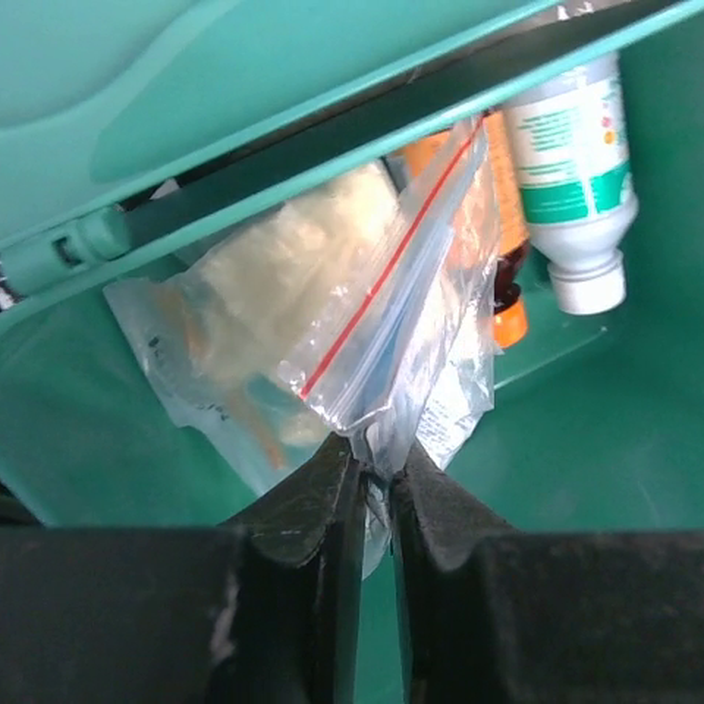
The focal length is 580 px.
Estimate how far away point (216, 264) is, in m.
0.179
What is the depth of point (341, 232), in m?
0.181
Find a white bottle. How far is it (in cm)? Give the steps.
Location: (565, 125)
Edge pixels: (521, 195), (631, 179)
Size in pixels = √((631 − 521)² + (195 − 179)²) = 111 px
Actual size ≈ 4.0 cm
Distance = focal length × actual size ÷ size in pixels = 580 × 4.0 ÷ 111 = 20.9 cm
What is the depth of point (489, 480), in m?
0.243
